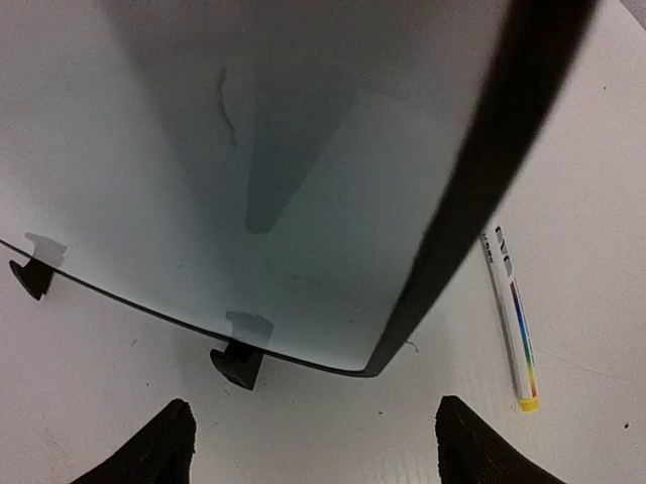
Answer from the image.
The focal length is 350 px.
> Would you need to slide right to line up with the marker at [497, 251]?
yep
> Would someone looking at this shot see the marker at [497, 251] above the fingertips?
yep
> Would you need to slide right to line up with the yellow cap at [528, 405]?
yep
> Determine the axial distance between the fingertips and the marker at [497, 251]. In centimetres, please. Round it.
approx. 8 cm
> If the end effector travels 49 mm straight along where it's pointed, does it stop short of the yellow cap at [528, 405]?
nope
